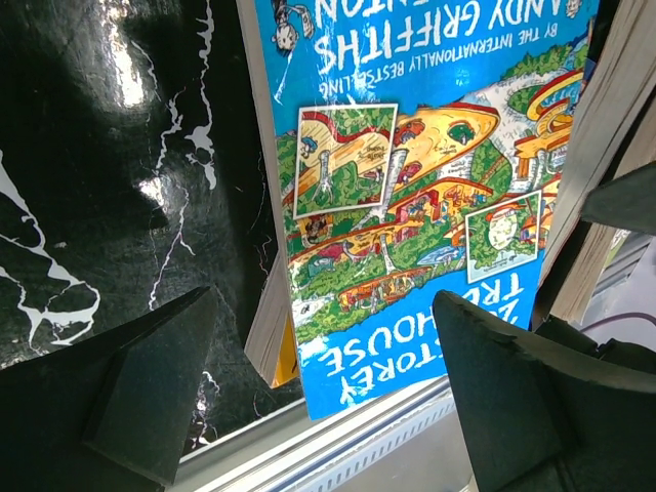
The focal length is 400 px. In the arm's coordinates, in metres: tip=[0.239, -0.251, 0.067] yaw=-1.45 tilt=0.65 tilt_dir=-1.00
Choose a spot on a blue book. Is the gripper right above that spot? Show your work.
Blue book: pixel (410, 185)
Where the gripper would land: (306, 283)
Gap right in the image ≈ 0.044 m
Gap up in the image ≈ 0.034 m
Image right, in the arm's axes = (cos(yaw), sin(yaw)) = (cos(-1.45), sin(-1.45)) = (0.121, -0.993)
Image up, in the arm's axes = (-sin(yaw), cos(yaw)) = (0.993, 0.121)
Move = gap right · image right + gap up · image up = 0.044 · (0.121, -0.993) + 0.034 · (0.993, 0.121) = (0.039, -0.040) m
Goal = tip + move = (0.239, -0.251) + (0.039, -0.040) = (0.278, -0.291) m
Distance to move = √(0.039² + (-0.040)²) = 0.056 m
Lined up (within 0.02 m)? 0.056 ≥ 0.02, so no
